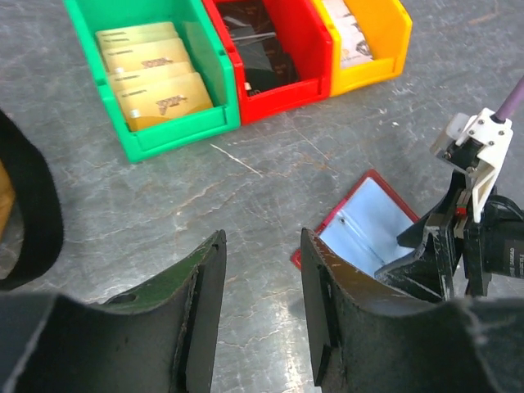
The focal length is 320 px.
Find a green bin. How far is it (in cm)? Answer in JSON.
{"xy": [92, 15], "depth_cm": 33.5}
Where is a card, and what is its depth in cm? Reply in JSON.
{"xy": [148, 106], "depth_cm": 33.7}
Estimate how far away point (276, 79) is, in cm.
39.4
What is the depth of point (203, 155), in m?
0.36
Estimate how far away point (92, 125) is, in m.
0.34
